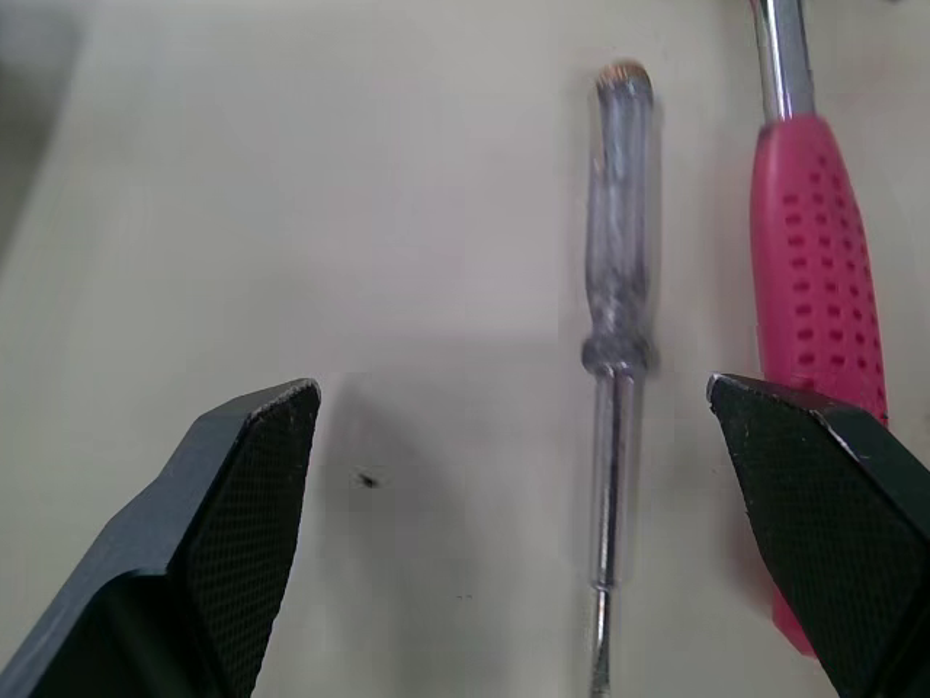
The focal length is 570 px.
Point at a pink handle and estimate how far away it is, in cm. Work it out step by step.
Pixel: (814, 291)
Endpoints: (755, 279), (869, 267)
Apparent size = sqrt((869 - 755)^2 + (279 - 267)^2) = 115 px
Physical size: about 2.0 cm
Distance from the camera = focal length * physical size / apparent size = 570 * 2.0 / 115 = 9.9 cm
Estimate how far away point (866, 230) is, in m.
0.112
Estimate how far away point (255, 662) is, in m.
0.071
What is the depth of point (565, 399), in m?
0.104
